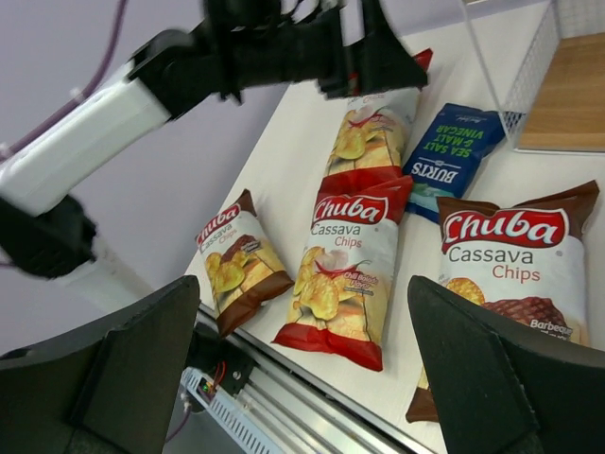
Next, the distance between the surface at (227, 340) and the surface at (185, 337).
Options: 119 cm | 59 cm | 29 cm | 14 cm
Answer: 59 cm
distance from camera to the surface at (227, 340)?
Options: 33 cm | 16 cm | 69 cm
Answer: 69 cm
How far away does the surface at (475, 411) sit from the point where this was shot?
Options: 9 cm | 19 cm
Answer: 9 cm
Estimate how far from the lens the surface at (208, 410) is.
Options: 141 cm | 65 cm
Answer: 65 cm
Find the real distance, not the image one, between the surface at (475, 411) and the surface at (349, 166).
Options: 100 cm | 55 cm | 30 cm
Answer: 55 cm
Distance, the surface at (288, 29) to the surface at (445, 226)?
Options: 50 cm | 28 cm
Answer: 28 cm
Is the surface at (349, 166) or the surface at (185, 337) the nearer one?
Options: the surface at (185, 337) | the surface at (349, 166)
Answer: the surface at (185, 337)
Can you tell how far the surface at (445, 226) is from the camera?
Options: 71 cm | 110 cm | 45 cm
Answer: 45 cm
